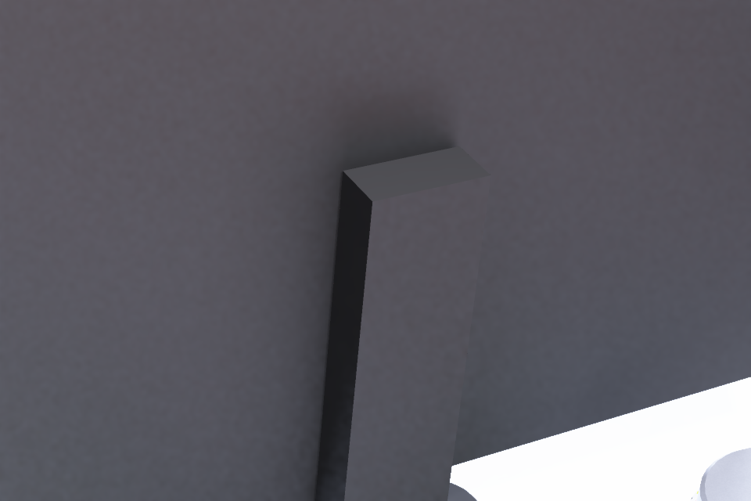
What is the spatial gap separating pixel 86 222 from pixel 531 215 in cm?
21.2

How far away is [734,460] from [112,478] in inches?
11.71

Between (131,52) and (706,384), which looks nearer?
(131,52)

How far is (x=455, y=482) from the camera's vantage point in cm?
103.8

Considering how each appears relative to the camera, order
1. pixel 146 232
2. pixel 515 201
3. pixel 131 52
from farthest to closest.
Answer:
pixel 515 201
pixel 146 232
pixel 131 52

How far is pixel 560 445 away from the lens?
1.073 meters

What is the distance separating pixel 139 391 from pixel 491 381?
7.18 inches

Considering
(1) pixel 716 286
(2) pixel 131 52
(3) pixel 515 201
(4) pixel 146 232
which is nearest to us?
(2) pixel 131 52

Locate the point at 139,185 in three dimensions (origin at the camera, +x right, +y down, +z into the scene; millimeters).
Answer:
(-89, -24, 716)

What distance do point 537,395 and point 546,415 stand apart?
0.016m

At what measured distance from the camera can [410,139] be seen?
2.531ft

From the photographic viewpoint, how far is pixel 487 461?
1.055m

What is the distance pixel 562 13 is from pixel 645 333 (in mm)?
200

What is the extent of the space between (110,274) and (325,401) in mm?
134

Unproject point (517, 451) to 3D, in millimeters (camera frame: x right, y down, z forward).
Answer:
(80, 113, 1065)

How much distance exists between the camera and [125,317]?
747 millimetres

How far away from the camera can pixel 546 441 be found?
1074mm

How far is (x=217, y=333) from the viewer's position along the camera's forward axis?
775 mm

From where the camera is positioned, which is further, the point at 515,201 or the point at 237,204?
the point at 515,201

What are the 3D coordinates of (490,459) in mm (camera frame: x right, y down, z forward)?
(65, 117, 1057)

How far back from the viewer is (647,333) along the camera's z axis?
2.992ft

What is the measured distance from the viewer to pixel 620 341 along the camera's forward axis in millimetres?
905

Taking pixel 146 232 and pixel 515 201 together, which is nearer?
pixel 146 232
